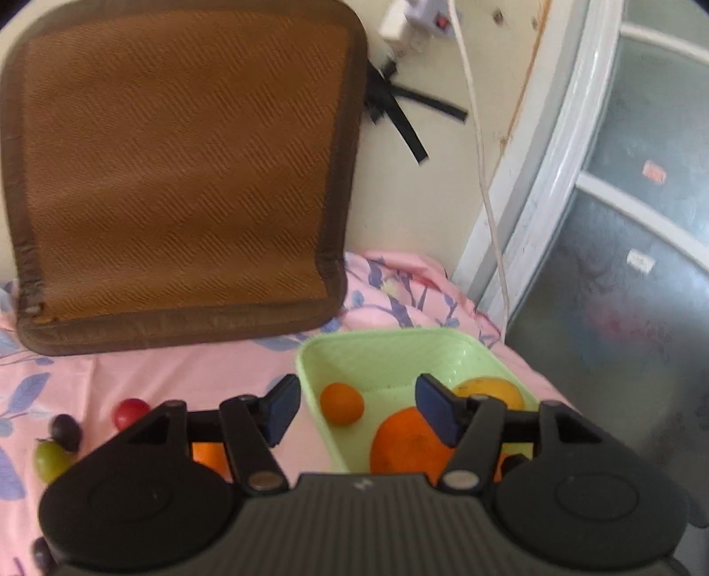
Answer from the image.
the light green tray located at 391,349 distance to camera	261 mm
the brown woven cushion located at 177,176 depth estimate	257 mm
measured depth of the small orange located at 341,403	218 mm
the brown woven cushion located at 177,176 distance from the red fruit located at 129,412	204 mm
